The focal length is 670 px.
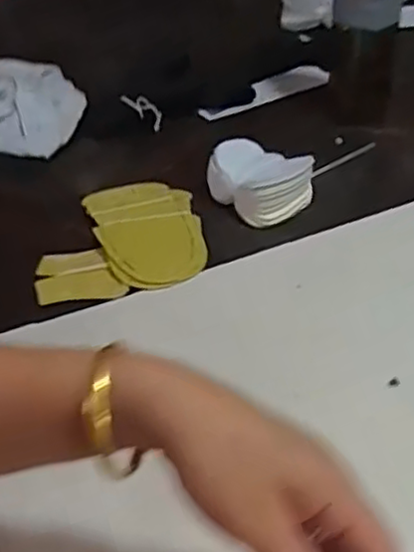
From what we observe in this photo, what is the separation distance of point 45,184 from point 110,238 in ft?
0.510

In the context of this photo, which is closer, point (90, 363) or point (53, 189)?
point (90, 363)

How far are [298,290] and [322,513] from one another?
1.103 feet

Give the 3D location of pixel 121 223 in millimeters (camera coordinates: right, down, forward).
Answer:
(-85, -52, 690)

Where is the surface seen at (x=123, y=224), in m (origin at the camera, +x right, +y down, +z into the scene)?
(-0.083, -0.051, 0.688)

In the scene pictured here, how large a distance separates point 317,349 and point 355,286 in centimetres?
8.0

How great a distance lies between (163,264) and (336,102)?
1.339ft

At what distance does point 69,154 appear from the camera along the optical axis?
842 millimetres

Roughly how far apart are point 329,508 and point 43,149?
26.60 inches

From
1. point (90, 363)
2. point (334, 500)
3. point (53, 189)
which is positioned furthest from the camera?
point (53, 189)

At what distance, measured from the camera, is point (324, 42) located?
101.5 centimetres

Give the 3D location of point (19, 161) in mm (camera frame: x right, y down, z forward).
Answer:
(-226, -136, 842)

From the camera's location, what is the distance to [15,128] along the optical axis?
0.883 meters

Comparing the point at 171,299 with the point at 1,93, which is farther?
the point at 1,93

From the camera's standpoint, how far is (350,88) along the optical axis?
895 millimetres

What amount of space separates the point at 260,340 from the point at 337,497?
11.37 inches

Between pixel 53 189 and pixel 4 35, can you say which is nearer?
pixel 53 189

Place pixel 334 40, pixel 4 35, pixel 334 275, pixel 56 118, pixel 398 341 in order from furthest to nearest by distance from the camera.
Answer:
pixel 4 35, pixel 334 40, pixel 56 118, pixel 334 275, pixel 398 341

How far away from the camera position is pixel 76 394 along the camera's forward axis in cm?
30.8

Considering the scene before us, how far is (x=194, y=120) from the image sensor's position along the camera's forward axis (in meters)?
0.909

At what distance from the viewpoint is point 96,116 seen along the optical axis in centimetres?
88.8

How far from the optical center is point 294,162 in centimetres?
70.5

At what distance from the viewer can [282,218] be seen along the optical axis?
2.276 feet
